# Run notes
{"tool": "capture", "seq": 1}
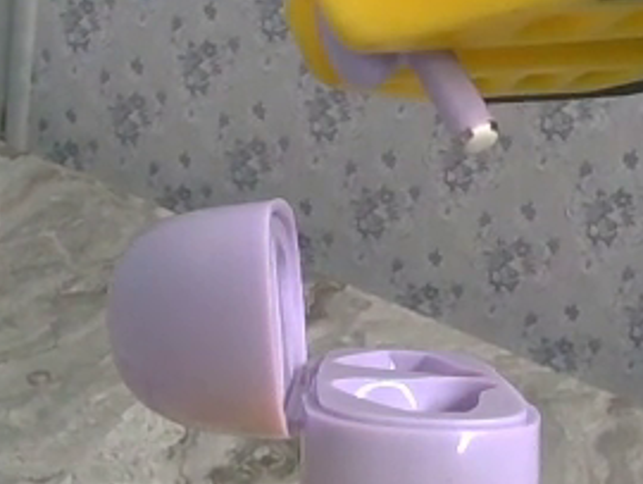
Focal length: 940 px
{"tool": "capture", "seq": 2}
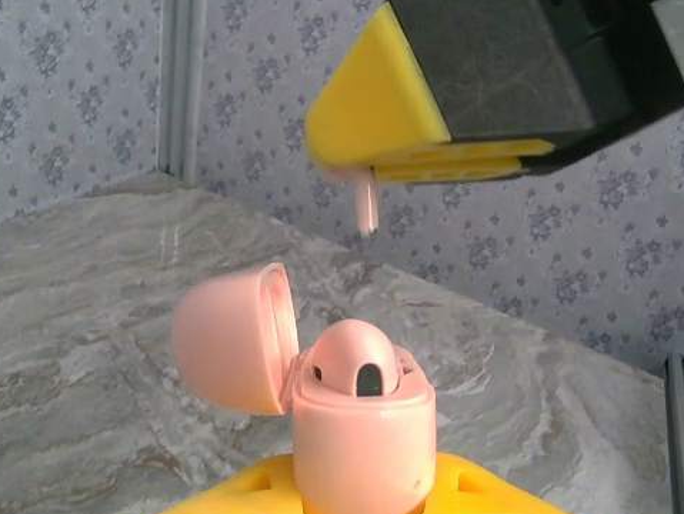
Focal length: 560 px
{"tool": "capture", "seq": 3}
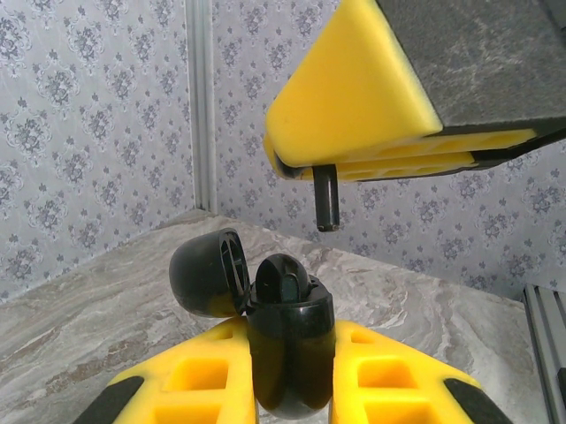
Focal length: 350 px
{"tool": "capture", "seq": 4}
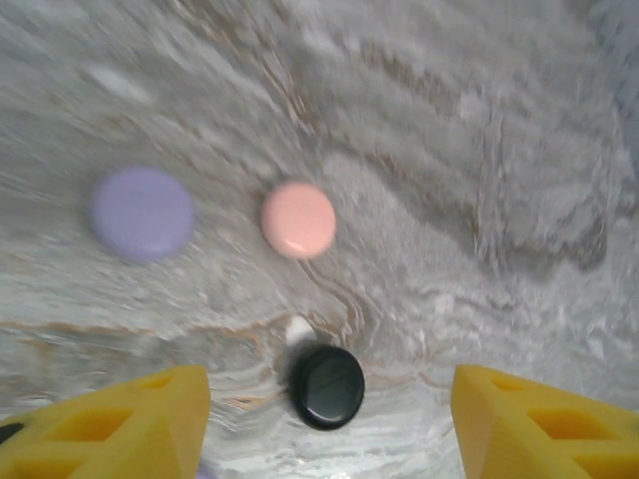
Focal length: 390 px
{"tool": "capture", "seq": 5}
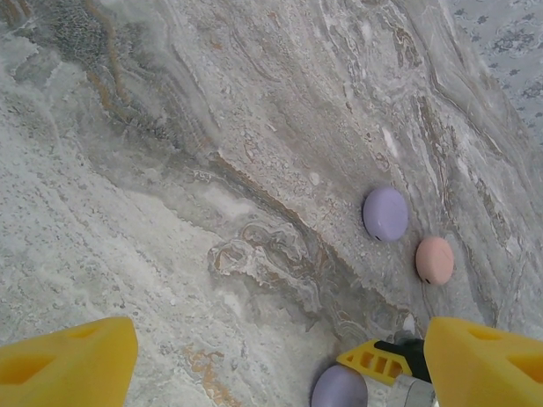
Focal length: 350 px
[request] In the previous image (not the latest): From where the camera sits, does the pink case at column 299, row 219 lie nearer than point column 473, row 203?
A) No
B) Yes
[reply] B
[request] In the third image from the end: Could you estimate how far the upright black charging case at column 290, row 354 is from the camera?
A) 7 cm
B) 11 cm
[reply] A
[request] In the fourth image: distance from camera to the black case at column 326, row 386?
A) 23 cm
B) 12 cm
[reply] A
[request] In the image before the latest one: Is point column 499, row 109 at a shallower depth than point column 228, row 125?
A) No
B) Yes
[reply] A
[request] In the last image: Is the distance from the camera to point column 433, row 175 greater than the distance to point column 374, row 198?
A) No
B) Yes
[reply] B
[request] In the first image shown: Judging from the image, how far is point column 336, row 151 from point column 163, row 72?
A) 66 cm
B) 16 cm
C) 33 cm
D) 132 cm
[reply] B
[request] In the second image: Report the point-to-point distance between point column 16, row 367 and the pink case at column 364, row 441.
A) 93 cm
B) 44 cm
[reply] B
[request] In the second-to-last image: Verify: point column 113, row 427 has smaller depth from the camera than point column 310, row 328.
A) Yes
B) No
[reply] A
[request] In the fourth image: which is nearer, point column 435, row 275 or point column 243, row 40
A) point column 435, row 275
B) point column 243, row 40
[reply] B
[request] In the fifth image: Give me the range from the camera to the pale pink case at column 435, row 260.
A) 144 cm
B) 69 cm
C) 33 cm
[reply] C
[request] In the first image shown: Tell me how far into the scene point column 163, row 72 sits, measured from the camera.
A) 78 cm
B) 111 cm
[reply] A
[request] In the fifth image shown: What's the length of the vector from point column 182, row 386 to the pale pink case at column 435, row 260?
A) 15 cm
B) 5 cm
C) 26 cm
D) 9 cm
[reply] C
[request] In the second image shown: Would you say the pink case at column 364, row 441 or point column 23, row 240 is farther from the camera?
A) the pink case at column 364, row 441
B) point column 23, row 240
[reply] B
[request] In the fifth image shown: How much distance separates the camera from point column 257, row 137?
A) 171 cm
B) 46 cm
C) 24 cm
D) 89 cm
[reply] C
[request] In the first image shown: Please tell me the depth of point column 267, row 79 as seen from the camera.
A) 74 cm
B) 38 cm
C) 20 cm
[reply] A
